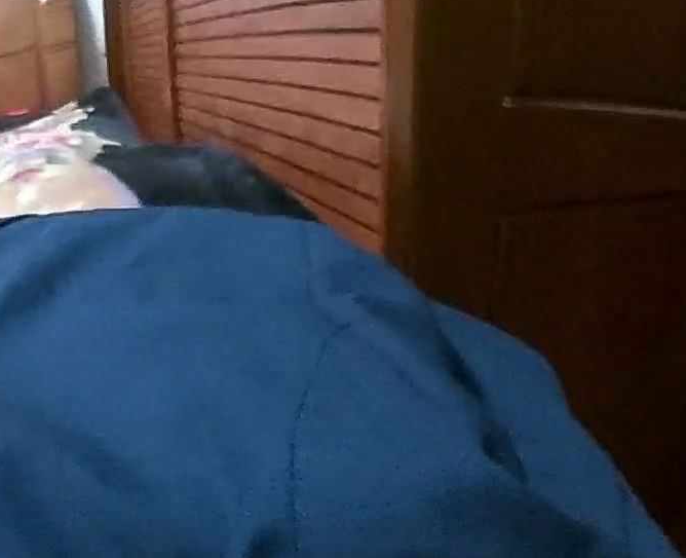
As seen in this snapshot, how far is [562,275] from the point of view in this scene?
45.3 cm

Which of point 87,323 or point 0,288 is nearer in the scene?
point 87,323

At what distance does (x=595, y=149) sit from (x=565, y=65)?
6.9cm

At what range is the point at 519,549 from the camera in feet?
0.34

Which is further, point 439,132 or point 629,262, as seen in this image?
point 629,262

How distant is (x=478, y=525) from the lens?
10.7 centimetres

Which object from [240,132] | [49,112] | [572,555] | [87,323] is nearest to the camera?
[572,555]

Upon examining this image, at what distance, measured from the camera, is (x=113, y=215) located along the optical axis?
266mm

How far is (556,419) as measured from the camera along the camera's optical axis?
0.15 metres

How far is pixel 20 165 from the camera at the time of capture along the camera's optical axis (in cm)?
66.6

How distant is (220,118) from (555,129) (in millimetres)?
469

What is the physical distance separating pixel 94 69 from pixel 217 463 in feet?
6.62

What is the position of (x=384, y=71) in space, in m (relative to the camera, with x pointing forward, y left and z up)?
(0.389, -0.024, 0.134)

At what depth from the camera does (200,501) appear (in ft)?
0.42

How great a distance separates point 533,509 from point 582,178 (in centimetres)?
35.9

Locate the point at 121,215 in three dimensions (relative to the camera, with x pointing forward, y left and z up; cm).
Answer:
(26.7, 9.6, 3.2)

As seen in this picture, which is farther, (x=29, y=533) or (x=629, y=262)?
(x=629, y=262)

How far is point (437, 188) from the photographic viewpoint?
14.97 inches

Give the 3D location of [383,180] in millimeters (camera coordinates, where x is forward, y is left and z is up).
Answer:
(417, -26, 66)

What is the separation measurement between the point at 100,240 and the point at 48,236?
27mm

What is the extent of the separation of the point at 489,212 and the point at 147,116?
100.4cm

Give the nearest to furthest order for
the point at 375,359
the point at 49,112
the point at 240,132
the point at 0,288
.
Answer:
the point at 375,359 → the point at 0,288 → the point at 240,132 → the point at 49,112

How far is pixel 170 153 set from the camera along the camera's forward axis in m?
0.63
